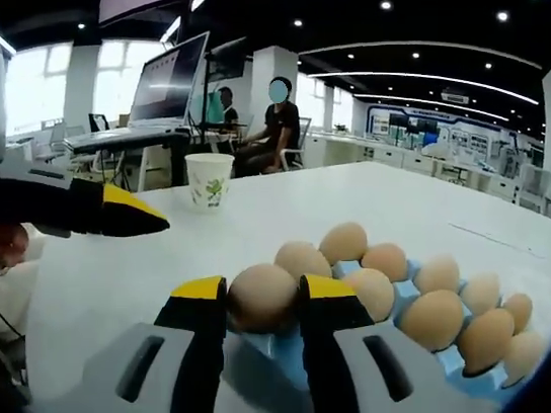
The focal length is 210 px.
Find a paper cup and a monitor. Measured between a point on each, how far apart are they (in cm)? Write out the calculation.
Paper cup: at (209, 179), depth: about 28.8 cm
Monitor: at (166, 81), depth: about 48.8 cm
Difference across the image: about 31.8 cm
Depth difference = 48.8 - 28.8 = 20.0 cm
Total distance = sqrt(difference across the image^2 + depth difference^2) = sqrt(31.8^2 + 20.0^2) = 37.6 cm
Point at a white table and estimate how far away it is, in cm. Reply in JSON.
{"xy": [421, 205], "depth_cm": 38.8}
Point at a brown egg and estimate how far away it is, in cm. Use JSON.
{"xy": [261, 296], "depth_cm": 9.8}
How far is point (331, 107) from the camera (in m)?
5.465
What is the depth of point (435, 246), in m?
0.225
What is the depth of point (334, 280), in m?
0.092
